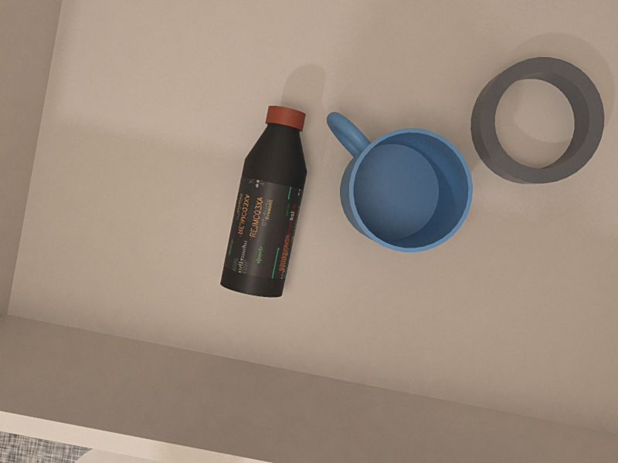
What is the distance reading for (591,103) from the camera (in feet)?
1.421

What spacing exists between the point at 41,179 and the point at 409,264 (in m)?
0.315

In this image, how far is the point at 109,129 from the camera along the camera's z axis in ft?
1.480

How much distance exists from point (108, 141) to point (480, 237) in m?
0.321

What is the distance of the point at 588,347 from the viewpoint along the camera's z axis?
0.470 m

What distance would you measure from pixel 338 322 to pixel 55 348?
222 mm

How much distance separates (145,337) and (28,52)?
0.242m

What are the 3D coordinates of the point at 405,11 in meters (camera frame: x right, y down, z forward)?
(0.080, -0.182, 0.450)

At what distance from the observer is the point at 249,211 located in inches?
16.13

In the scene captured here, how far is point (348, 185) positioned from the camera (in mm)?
377

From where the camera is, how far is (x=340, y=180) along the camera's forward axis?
45.7cm

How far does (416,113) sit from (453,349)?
0.669 ft

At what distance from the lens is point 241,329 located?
0.463 m

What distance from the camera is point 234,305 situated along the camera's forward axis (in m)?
0.462

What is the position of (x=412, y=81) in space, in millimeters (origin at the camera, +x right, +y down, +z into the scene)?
(86, -125, 453)

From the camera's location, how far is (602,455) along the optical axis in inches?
16.30

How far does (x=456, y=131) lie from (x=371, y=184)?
84mm

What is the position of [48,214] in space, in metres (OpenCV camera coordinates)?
(-0.217, -0.014, 0.454)
